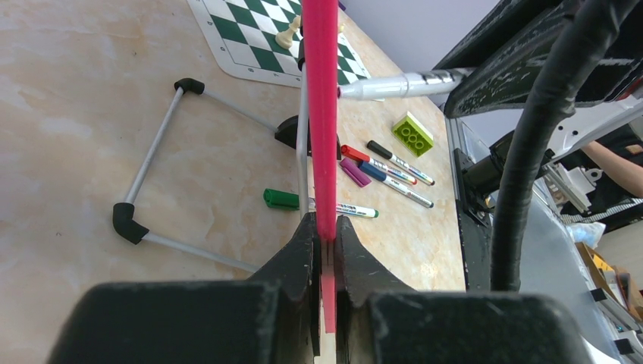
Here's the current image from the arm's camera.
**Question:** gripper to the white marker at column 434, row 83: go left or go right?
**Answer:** right

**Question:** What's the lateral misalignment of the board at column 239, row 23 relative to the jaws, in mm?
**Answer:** 108 millimetres left

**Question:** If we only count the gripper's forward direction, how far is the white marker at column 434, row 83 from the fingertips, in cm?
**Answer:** 3.9 centimetres

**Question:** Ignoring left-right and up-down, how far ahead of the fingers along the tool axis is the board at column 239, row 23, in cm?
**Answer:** 32.6 centimetres

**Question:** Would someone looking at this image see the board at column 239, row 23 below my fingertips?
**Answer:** no

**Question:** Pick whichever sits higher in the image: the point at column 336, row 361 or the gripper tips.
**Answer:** the gripper tips

